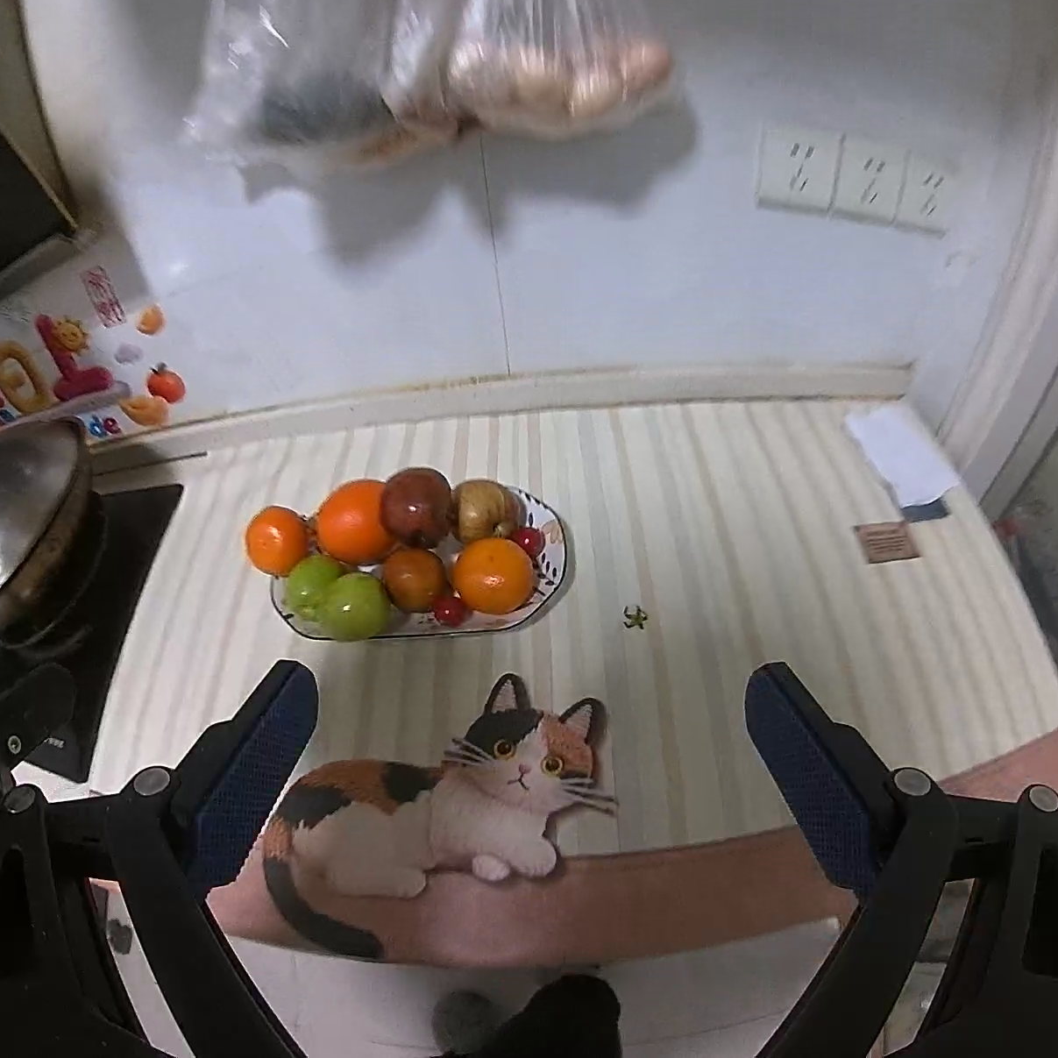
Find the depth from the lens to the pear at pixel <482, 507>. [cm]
Approximately 46.2 cm.

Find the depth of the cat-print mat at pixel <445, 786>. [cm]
Approximately 37.1 cm.

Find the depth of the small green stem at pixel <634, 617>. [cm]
Approximately 45.2 cm.

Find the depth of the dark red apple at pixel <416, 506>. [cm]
Approximately 41.8 cm.

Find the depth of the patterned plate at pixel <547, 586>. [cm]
Approximately 45.7 cm.

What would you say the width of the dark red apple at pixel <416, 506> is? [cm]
I'd put it at 6.2 cm.

